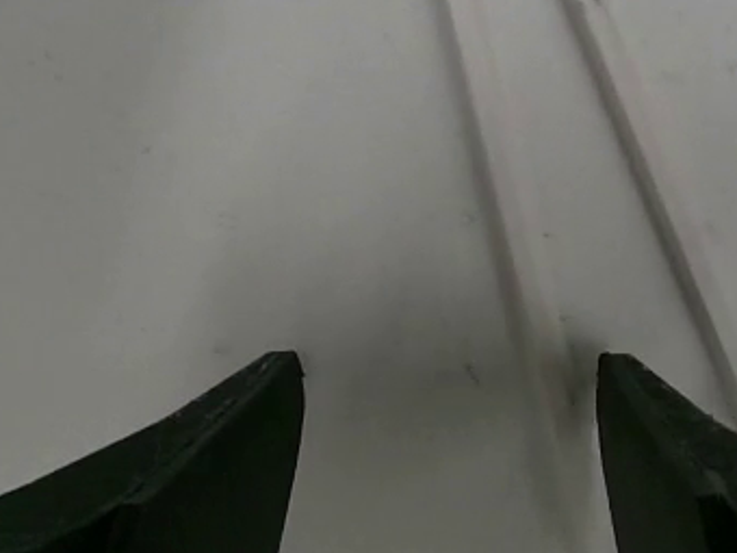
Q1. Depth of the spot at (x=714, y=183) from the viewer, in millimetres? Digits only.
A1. 132

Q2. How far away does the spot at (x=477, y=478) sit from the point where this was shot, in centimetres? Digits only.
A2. 16

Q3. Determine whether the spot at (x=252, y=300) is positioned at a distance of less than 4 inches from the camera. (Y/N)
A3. N

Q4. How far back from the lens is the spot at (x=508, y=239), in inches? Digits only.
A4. 6

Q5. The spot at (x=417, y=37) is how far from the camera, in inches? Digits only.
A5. 5

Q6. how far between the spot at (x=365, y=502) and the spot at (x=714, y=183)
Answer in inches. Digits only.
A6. 3

